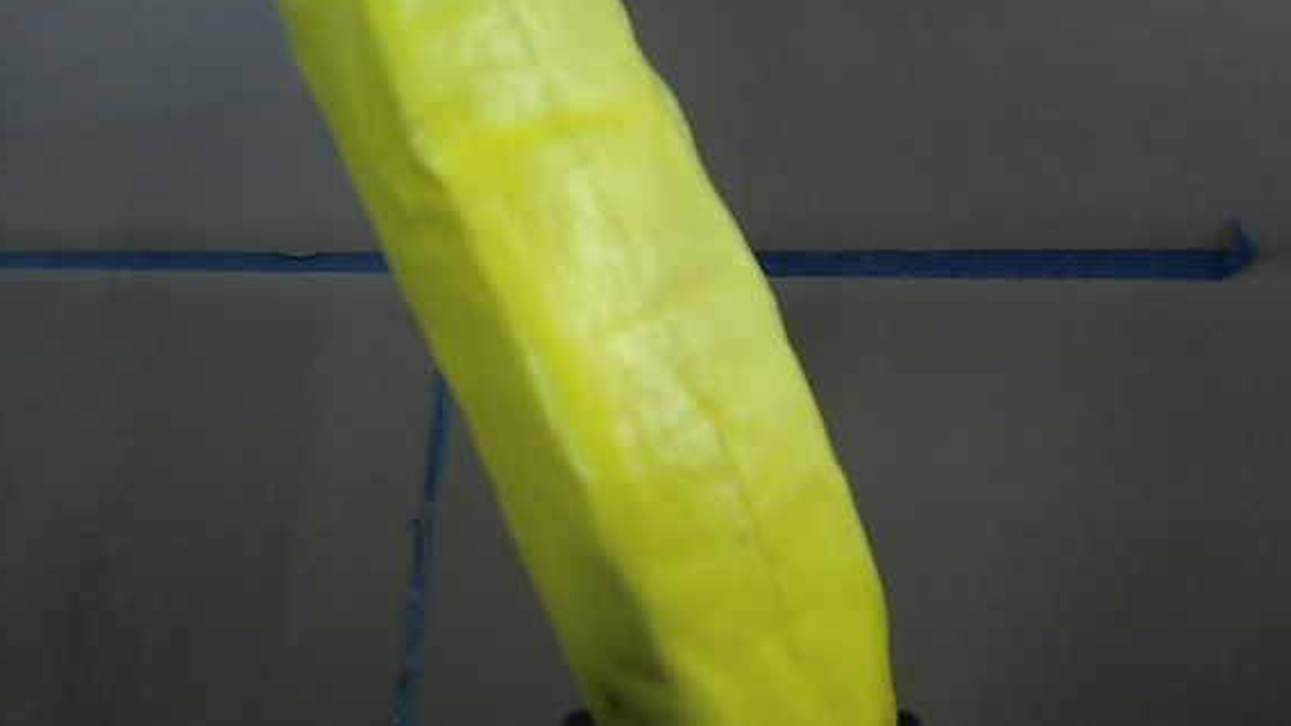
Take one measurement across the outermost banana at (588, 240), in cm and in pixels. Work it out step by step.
Physical span ≈ 4.2 cm
Edge pixels: (418, 317), (710, 186)
Apparent span = √((710 - 418)² + (317 - 186)²) = 320 px
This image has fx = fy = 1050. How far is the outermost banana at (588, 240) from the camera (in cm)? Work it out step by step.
Depth = focal length × physical span / apparent span = 1050 × 4.2 / 320 = 13.8 cm
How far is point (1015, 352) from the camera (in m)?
0.357
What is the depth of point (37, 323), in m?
0.597
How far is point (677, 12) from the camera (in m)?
0.450
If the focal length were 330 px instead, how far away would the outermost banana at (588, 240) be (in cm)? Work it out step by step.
Depth = focal length × physical span / apparent span = 330 × 4.2 / 320 = 4.3 cm
